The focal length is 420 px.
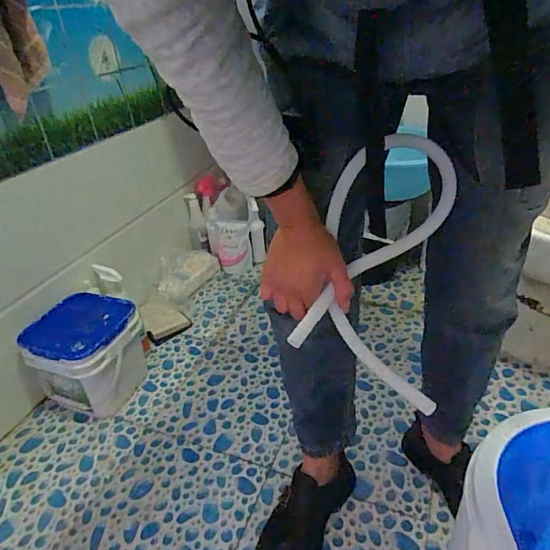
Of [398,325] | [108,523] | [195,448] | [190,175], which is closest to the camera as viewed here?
[108,523]

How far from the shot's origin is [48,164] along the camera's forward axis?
1.05 m

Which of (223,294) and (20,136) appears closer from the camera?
(20,136)

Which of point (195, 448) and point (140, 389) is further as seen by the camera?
point (140, 389)

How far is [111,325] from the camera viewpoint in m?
0.96

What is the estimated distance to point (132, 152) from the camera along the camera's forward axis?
1.30 m

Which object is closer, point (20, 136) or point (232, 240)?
point (20, 136)

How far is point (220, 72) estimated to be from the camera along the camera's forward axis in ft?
1.10

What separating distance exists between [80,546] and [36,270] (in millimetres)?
635

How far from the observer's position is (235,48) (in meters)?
0.34

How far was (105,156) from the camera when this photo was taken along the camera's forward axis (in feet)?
3.99

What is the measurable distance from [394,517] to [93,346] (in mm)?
690

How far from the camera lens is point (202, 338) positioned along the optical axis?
123.7cm

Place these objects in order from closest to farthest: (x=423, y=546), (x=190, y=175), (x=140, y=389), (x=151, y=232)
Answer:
(x=423, y=546) → (x=140, y=389) → (x=151, y=232) → (x=190, y=175)

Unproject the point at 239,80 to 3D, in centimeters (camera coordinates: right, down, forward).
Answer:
(-2.9, -16.2, 35.0)

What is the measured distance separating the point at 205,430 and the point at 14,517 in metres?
0.39

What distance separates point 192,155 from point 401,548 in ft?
4.33

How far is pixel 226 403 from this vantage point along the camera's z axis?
1011mm

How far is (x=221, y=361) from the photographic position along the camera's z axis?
1144mm

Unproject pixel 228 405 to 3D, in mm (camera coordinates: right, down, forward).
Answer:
(-111, 313, 1008)

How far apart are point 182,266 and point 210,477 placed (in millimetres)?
752

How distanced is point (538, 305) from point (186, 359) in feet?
2.94

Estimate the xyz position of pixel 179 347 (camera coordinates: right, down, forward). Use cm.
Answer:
(-27.2, 20.7, 119.7)
